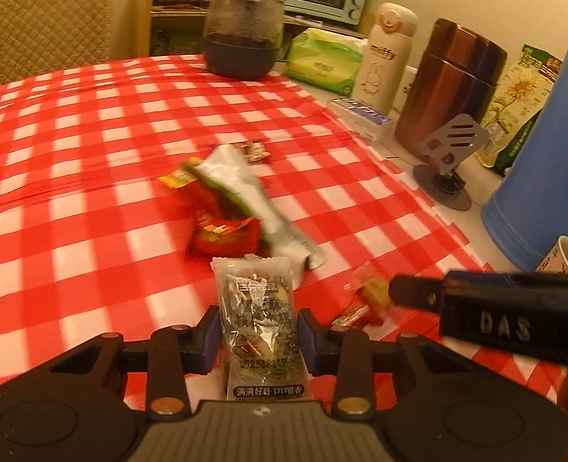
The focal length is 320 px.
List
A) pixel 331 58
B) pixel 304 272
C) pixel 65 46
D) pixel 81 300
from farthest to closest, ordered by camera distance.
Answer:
pixel 65 46 > pixel 331 58 > pixel 304 272 > pixel 81 300

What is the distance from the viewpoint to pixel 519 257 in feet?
0.945

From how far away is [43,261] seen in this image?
0.551ft

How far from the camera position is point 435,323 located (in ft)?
0.682

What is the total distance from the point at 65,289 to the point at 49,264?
0.026 metres

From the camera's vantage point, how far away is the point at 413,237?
27.4 centimetres

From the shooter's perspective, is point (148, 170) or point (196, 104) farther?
point (196, 104)

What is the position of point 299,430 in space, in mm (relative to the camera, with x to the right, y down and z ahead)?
(4, 39, 53)

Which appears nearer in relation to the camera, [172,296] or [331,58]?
[172,296]

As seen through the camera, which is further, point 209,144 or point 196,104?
point 196,104

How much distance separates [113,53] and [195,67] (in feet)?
2.837

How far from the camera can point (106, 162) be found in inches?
9.95

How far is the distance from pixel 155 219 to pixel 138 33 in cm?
102.0

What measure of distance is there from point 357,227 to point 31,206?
0.272 m

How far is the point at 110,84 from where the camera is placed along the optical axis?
37.3cm

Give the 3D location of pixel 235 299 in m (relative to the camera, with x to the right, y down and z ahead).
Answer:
(-0.023, 0.033, 0.149)

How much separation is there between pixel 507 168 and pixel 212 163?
0.512 meters

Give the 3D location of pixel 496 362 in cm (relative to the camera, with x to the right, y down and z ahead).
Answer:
(16.9, 10.1, 19.3)

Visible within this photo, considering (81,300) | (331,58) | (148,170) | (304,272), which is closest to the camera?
(81,300)

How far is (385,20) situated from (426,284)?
1.291 ft

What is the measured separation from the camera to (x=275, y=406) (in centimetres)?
6.1

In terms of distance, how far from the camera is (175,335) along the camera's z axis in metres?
0.095

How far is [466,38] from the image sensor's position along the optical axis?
0.981 feet
